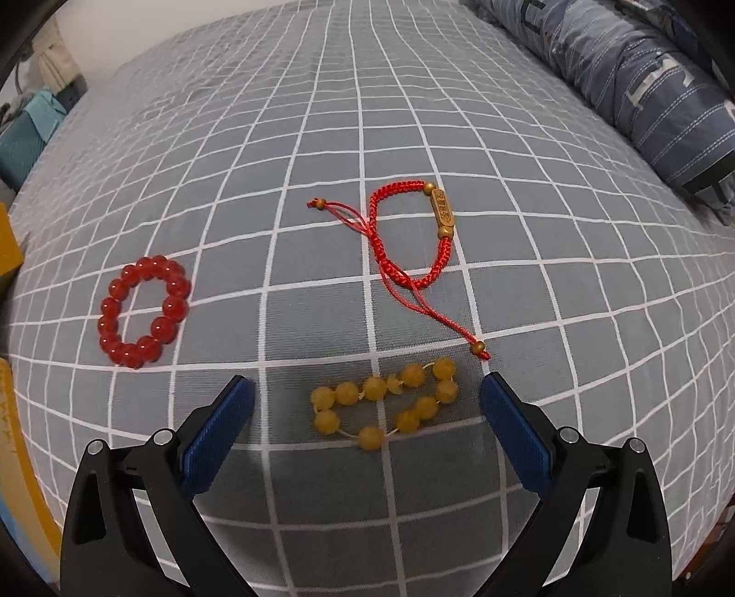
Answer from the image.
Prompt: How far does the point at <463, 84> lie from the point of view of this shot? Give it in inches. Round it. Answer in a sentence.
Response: The point at <463, 84> appears at a camera distance of 10 in.

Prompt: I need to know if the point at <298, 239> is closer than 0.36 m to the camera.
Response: yes

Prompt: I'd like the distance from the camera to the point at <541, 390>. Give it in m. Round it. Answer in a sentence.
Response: The point at <541, 390> appears at a camera distance of 0.11 m.

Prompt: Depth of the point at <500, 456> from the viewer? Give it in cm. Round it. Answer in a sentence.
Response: From the viewpoint of this photo, the point at <500, 456> is 10 cm away.

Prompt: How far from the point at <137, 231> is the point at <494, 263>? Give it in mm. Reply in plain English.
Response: Straight-line distance, the point at <494, 263> to the point at <137, 231>: 246 mm.

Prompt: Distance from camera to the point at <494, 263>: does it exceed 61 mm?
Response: yes

